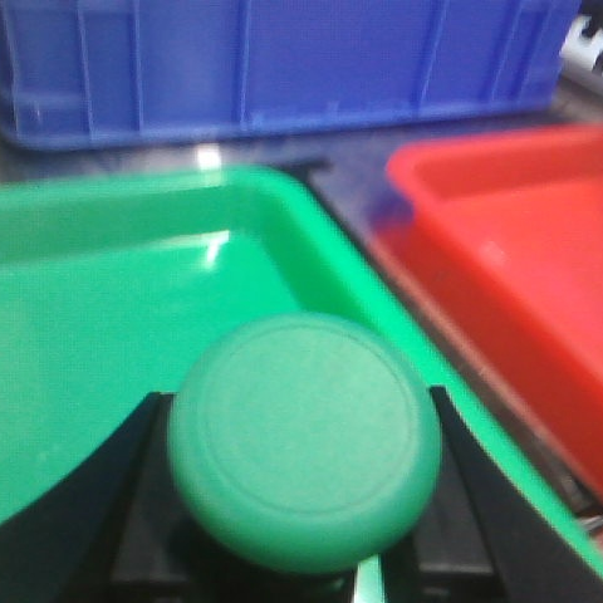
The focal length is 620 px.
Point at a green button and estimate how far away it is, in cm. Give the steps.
Position in the image: (305, 439)
Edge pixels: (180, 395), (431, 492)
Size in the image = sqrt((431 - 180)**2 + (492 - 395)**2) = 269 px
True size ~ 3.4 cm
Depth = focal length * true size / size in the image = 620 * 3.4 / 269 = 7.8 cm
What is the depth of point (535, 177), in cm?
39.3
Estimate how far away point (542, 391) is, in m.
0.25
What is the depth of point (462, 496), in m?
0.09
